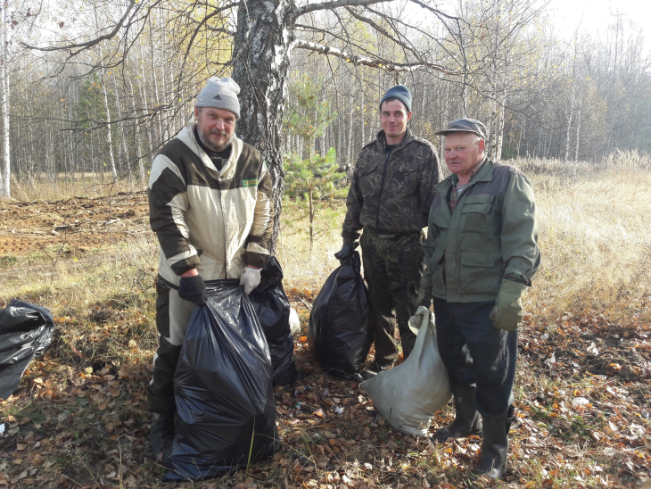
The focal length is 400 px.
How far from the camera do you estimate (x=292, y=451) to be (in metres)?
2.41

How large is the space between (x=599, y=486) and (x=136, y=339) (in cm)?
341

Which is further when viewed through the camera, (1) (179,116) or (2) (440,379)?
(1) (179,116)

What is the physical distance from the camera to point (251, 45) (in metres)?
3.37

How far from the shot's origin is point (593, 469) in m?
2.27

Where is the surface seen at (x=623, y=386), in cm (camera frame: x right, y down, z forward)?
(236, 112, 318)

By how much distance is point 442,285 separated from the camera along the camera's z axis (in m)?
2.44

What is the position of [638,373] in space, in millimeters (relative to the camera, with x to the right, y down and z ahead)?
(2569, 1059, 3305)

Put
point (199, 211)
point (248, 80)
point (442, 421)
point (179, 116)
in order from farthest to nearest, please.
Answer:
1. point (179, 116)
2. point (248, 80)
3. point (442, 421)
4. point (199, 211)

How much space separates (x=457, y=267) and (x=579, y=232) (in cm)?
555

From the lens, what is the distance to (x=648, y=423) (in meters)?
2.69

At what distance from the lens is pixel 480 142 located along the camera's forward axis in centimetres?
224

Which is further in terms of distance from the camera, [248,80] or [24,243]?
[24,243]

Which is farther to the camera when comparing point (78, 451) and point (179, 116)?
point (179, 116)

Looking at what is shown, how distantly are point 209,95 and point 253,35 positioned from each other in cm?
147

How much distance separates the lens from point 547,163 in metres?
18.7

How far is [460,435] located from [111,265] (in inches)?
198

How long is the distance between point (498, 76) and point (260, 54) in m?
8.31

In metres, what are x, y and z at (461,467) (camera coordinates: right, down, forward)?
(0.79, 1.29, 2.34)

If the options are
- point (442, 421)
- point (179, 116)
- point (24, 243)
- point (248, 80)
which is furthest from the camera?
point (24, 243)

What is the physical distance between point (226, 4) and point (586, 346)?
4.70m

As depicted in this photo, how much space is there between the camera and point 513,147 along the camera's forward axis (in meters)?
29.0

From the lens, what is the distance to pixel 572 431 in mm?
2684
